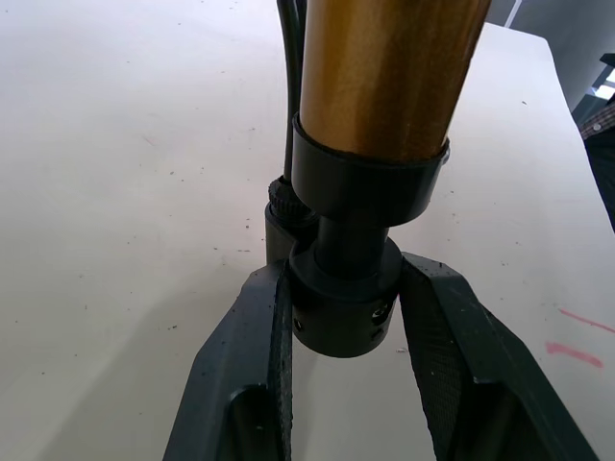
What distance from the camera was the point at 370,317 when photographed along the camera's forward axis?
0.287ft

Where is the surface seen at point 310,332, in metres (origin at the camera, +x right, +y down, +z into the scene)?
(0.001, 0.026, 0.096)

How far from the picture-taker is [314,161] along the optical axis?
0.215 feet

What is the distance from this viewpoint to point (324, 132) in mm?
64

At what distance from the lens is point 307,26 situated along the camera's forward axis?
0.204ft

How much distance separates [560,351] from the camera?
0.149 metres

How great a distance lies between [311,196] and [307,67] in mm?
22

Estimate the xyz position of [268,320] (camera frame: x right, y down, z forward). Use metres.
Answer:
(-0.007, 0.016, 0.069)

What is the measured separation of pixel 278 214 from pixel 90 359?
75 millimetres

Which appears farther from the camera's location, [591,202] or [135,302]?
[591,202]

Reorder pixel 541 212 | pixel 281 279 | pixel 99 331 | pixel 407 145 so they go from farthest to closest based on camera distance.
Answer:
1. pixel 541 212
2. pixel 99 331
3. pixel 281 279
4. pixel 407 145

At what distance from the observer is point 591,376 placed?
5.65 inches

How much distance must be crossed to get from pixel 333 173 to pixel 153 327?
0.091 meters

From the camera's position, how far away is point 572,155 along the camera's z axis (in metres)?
0.267

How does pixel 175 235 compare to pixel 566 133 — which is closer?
pixel 175 235

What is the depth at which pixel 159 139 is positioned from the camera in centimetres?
20.1

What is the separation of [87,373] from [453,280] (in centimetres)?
10.6

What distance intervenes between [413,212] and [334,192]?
1.6 cm

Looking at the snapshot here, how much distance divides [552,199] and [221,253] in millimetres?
195

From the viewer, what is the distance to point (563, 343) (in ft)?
0.498

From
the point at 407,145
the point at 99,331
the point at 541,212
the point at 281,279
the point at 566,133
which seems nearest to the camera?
the point at 407,145

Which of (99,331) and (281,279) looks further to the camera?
(99,331)

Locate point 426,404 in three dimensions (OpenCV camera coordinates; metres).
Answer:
(0.024, 0.036, 0.078)
